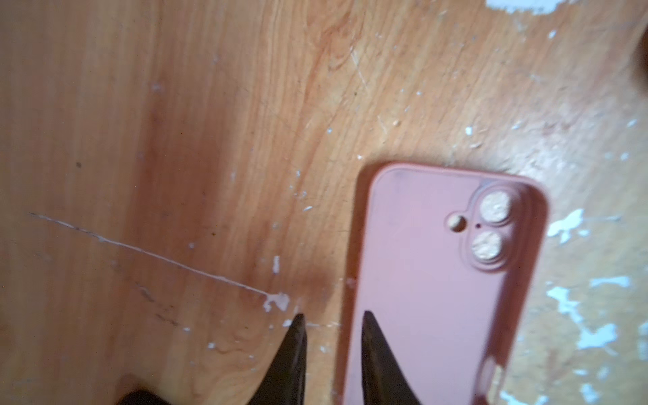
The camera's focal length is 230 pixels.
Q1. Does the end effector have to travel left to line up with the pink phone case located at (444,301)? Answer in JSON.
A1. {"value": false}

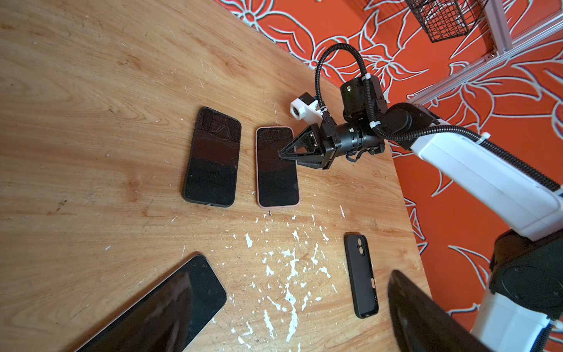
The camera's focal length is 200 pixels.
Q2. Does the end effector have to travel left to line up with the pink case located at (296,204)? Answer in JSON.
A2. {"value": false}

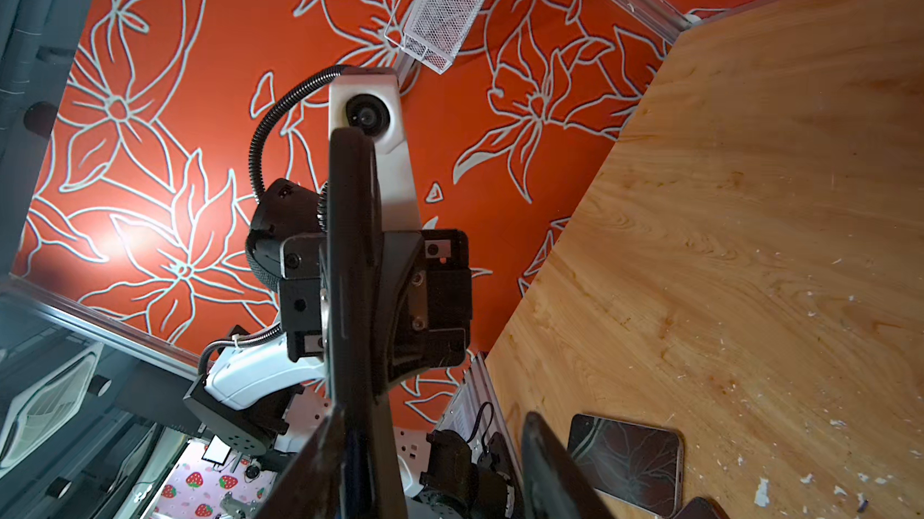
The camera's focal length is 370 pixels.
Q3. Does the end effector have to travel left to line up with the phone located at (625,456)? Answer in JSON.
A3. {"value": false}

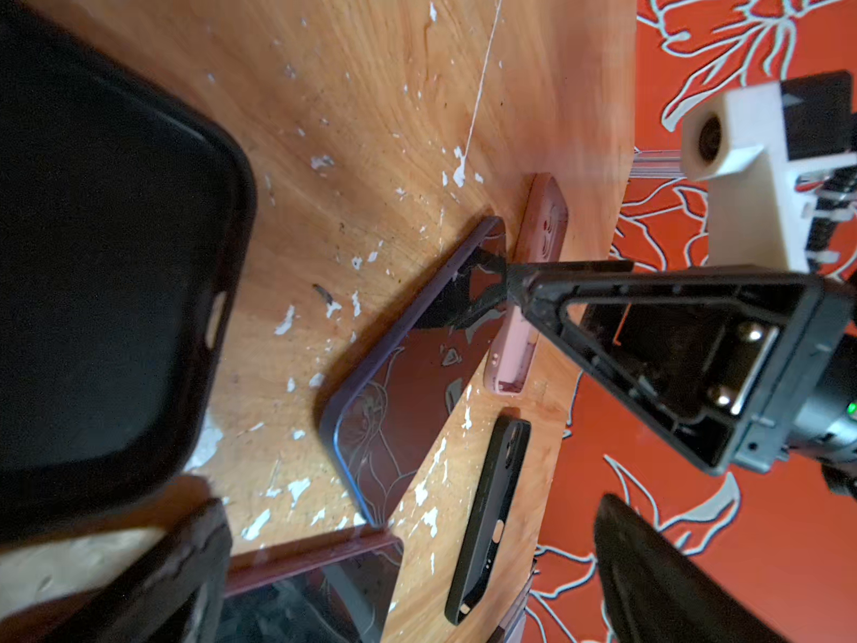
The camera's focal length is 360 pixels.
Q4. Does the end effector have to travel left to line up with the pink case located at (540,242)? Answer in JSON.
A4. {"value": false}

